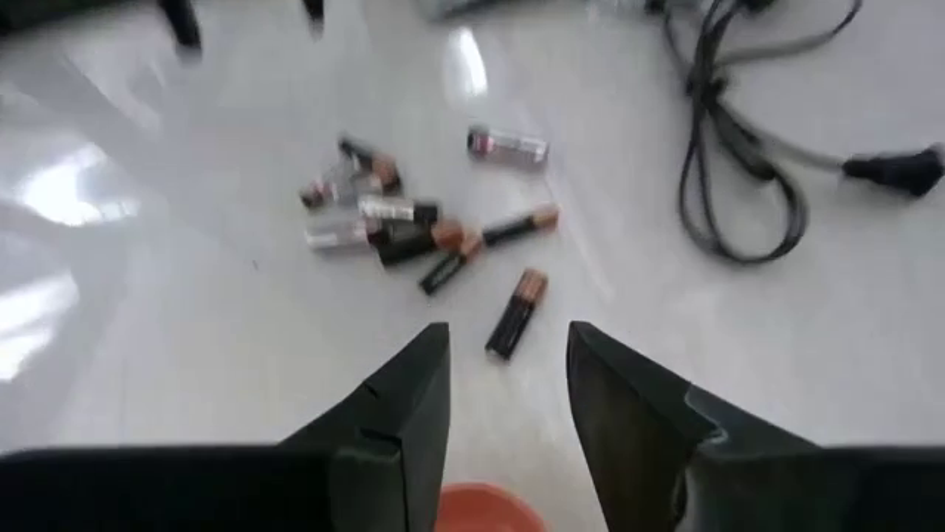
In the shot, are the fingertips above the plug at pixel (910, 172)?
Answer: no
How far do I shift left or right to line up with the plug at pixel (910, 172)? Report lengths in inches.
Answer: 8.0 to the right
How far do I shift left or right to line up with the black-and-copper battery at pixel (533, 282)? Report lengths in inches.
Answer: 0.9 to the right
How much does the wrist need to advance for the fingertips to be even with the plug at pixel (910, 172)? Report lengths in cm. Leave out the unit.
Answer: 13.9
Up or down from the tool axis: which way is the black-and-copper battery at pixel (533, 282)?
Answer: down
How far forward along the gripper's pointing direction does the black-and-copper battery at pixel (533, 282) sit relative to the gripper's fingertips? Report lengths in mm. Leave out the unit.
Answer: 135
